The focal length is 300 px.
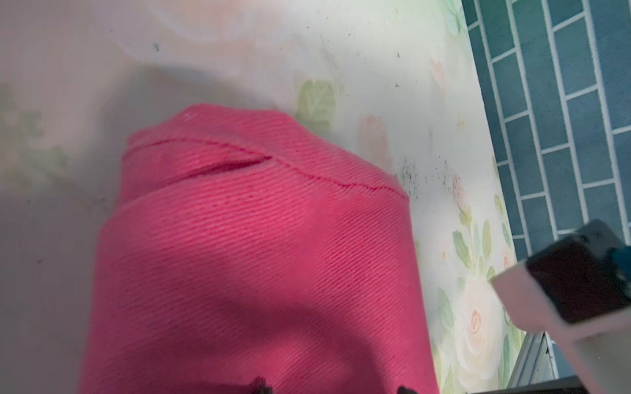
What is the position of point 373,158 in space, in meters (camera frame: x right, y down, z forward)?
(0.044, -0.026, 0.223)

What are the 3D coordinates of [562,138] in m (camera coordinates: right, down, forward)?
(0.383, -0.084, 0.445)

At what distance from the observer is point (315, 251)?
0.105 metres

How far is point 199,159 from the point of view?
0.309 feet

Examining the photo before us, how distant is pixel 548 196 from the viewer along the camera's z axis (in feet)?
1.538

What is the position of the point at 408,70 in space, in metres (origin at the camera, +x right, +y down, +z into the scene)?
(0.089, -0.111, 0.286)

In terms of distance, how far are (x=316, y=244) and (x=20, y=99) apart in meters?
0.102

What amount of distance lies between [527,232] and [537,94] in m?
0.214

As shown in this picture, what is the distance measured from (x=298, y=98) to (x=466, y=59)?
1.126ft

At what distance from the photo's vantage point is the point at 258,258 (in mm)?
93

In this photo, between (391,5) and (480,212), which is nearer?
(391,5)

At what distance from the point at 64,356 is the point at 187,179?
6.5 cm

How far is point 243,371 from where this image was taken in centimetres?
8.4

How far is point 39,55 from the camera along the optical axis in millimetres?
106

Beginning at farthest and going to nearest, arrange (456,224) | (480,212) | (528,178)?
(528,178), (480,212), (456,224)

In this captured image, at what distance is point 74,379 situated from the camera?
9.3 centimetres

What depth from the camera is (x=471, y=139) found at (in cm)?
37.9

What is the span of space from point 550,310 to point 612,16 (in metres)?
0.492

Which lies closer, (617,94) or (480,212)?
(480,212)

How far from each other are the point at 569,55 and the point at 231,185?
54.8 cm

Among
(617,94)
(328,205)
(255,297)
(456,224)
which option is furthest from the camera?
(617,94)

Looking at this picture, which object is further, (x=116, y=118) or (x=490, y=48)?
(x=490, y=48)

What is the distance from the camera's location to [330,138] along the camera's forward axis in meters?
0.194
